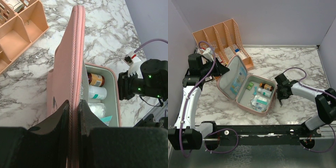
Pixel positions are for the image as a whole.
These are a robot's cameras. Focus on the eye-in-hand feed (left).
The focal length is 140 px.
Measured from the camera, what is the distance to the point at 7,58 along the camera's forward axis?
32.7 cm

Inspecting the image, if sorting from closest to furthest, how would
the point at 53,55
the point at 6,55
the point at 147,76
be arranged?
the point at 6,55, the point at 147,76, the point at 53,55

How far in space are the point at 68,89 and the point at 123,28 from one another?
0.72 m

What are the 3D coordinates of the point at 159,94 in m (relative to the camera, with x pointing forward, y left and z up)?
(0.408, -0.223, -0.031)

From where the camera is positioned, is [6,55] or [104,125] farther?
[6,55]

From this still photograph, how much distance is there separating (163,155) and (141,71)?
0.39 meters

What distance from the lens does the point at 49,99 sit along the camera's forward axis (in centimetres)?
39.1

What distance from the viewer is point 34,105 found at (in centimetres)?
38.4

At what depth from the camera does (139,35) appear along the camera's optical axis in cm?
84.0

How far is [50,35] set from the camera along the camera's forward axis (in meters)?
0.46

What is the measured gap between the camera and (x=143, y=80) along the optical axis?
44.7 cm

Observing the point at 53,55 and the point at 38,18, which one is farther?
the point at 53,55

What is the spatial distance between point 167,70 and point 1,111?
0.43 m

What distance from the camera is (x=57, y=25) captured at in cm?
48.7

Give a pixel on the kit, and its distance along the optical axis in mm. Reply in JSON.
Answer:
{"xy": [64, 70], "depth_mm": 164}

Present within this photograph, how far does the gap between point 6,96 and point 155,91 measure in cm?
41.8

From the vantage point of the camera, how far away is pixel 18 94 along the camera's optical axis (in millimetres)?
365

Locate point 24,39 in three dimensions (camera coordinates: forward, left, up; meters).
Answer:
(0.377, 0.165, 0.123)
